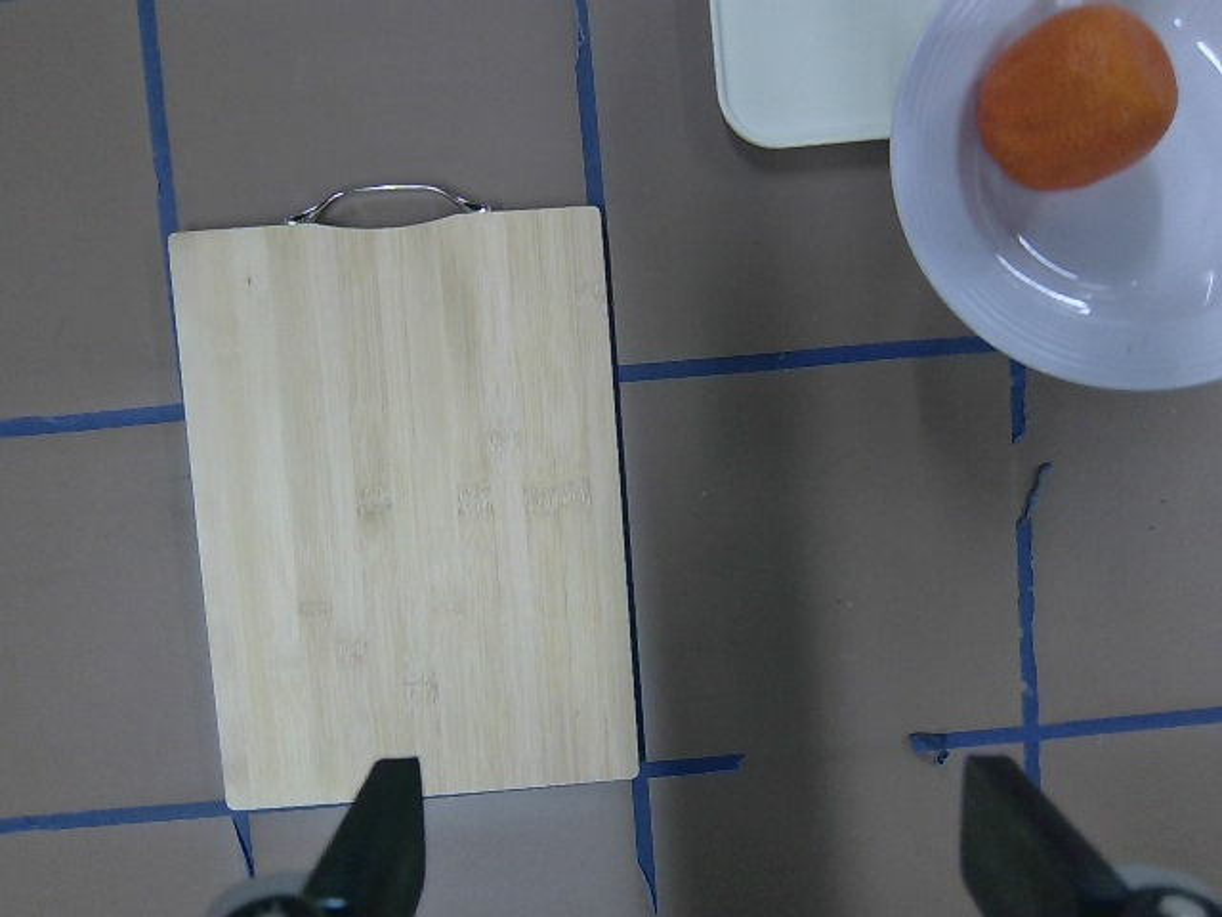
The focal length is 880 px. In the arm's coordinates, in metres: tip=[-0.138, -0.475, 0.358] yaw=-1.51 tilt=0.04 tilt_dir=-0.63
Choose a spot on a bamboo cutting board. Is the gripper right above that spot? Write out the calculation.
Bamboo cutting board: at (396, 390)
Going straight down, the gripper lands at: (622, 515)
Error right in the image ≈ -0.129 m
Error up in the image ≈ 0.074 m
Image right, in the arm's axes = (cos(yaw), sin(yaw)) = (cos(-1.51), sin(-1.51)) = (0.061, -0.998)
Image up, in the arm's axes = (-sin(yaw), cos(yaw)) = (0.998, 0.061)
Move = error right · image right + error up · image up = -0.129 · (0.061, -0.998) + 0.074 · (0.998, 0.061) = (0.066, 0.133) m
New position = tip + move = (-0.138, -0.475) + (0.066, 0.133) = (-0.072, -0.342) m
Length of the move = √(0.066² + 0.133²) = 0.148 m
Lined up (within 0.02 m)? 0.148 ≥ 0.02, so no
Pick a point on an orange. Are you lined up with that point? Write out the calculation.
Orange: at (1079, 96)
Going straight down, the gripper lands at: (622, 515)
Error right in the image ≈ 0.192 m
Error up in the image ≈ 0.195 m
Image right, in the arm's axes = (cos(yaw), sin(yaw)) = (cos(-1.51), sin(-1.51)) = (0.061, -0.998)
Image up, in the arm's axes = (-sin(yaw), cos(yaw)) = (0.998, 0.061)
Move = error right · image right + error up · image up = 0.192 · (0.061, -0.998) + 0.195 · (0.998, 0.061) = (0.206, -0.180) m
New position = tip + move = (-0.138, -0.475) + (0.206, -0.180) = (0.068, -0.655) m
Length of the move = √(0.206² + (-0.180)²) = 0.274 m
Lined up (within 0.02 m)? 0.274 ≥ 0.02, so no
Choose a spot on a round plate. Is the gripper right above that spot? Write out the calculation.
Round plate: at (1093, 285)
Going straight down, the gripper lands at: (622, 515)
Error right in the image ≈ 0.242 m
Error up in the image ≈ 0.124 m
Image right, in the arm's axes = (cos(yaw), sin(yaw)) = (cos(-1.51), sin(-1.51)) = (0.061, -0.998)
Image up, in the arm's axes = (-sin(yaw), cos(yaw)) = (0.998, 0.061)
Move = error right · image right + error up · image up = 0.242 · (0.061, -0.998) + 0.124 · (0.998, 0.061) = (0.139, -0.234) m
New position = tip + move = (-0.138, -0.475) + (0.139, -0.234) = (0.001, -0.709) m
Length of the move = √(0.139² + (-0.234)²) = 0.272 m
Lined up (within 0.02 m)? 0.272 ≥ 0.02, so no
